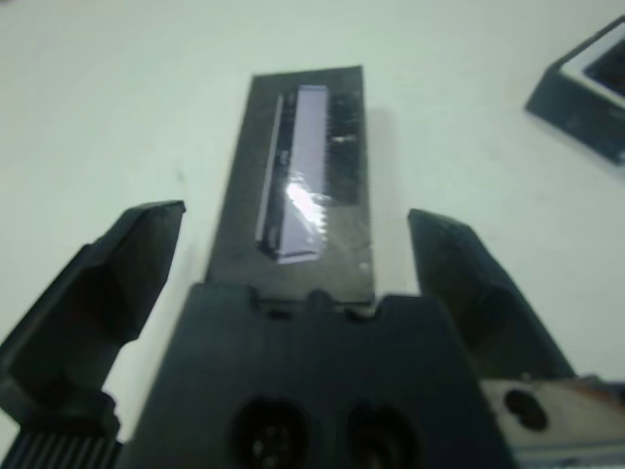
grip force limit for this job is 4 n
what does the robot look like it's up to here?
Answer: lining up to grasp a dark box
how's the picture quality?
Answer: a bit blurry, with a bright glare spot
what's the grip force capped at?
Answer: 4 n
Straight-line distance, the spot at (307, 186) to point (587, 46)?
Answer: 15.8 cm
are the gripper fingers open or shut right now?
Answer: the gripper is open.
